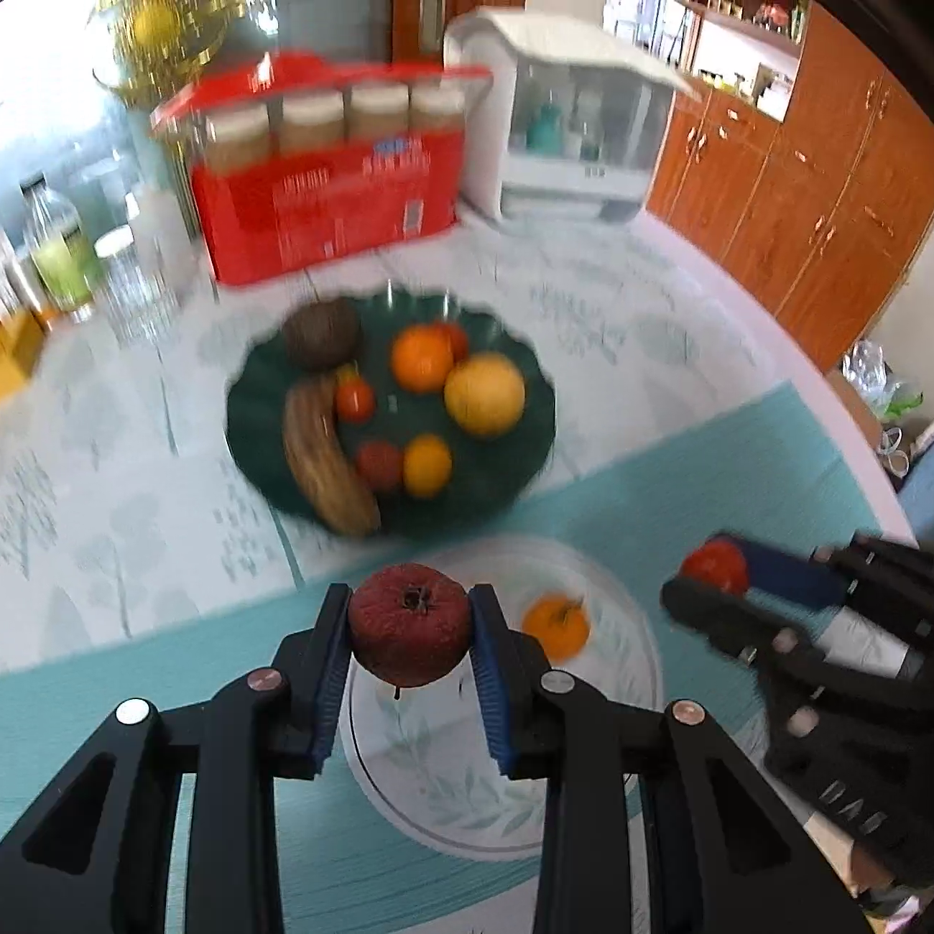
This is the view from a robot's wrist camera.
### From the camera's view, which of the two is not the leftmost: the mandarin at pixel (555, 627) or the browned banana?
the mandarin

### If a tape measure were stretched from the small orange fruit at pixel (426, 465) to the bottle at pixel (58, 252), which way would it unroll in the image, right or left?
left

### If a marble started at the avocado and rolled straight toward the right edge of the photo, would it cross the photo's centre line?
yes

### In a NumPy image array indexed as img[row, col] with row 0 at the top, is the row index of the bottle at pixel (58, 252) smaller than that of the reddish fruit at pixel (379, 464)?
yes

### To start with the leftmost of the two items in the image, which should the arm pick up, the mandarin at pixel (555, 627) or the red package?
the red package

